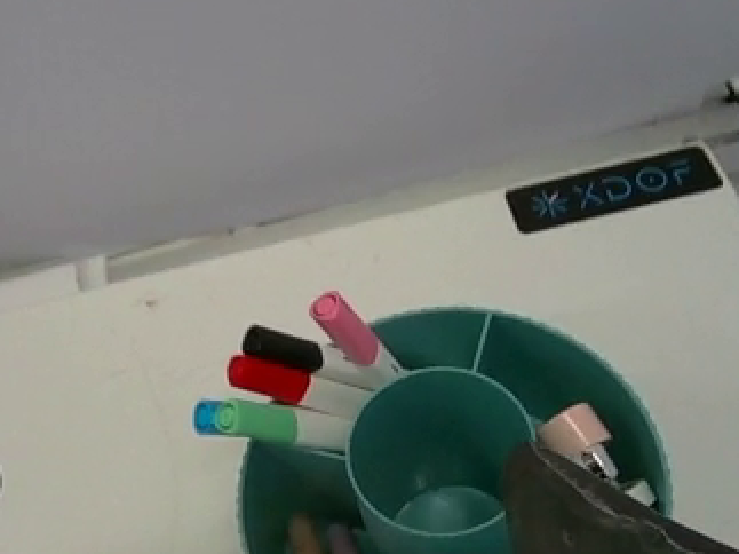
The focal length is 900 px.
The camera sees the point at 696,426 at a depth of 415 mm.
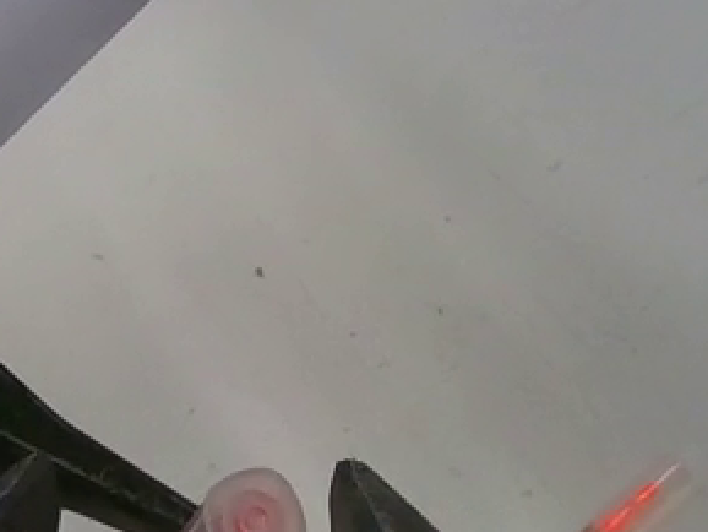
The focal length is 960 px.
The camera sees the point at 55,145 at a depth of 632 mm.
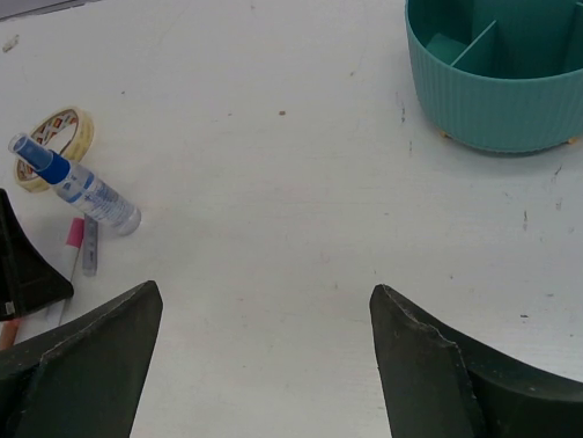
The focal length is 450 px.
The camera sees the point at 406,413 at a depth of 107 mm.
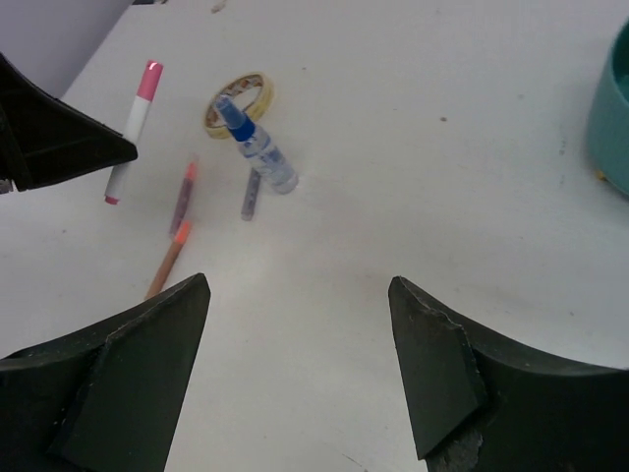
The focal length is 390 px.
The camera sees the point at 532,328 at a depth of 290 mm.
